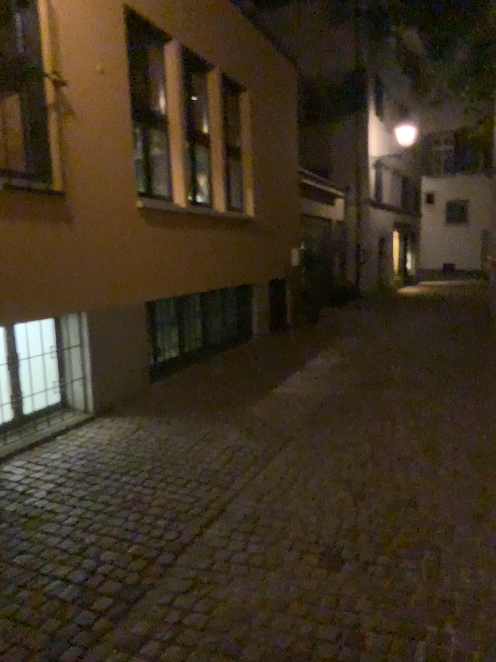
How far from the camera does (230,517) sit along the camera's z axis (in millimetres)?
3225

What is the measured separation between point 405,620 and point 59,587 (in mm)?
1609

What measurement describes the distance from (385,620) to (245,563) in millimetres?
756

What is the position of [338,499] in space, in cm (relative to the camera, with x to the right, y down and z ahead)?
(57, 110, 338)

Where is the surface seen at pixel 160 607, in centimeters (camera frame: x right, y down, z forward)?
(-39, 129, 245)

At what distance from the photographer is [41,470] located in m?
3.92

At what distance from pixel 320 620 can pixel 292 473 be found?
1550 mm

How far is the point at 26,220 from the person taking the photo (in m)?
4.34

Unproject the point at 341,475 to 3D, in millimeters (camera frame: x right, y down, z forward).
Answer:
(649, 1048, 3727)

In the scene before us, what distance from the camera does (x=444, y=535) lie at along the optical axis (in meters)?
2.88

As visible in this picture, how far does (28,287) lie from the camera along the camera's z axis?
4414mm

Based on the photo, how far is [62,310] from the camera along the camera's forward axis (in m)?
4.80

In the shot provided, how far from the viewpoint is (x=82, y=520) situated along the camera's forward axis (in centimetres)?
324

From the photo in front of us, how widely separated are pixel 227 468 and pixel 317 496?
784mm

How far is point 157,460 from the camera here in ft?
13.4

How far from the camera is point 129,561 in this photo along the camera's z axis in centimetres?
282
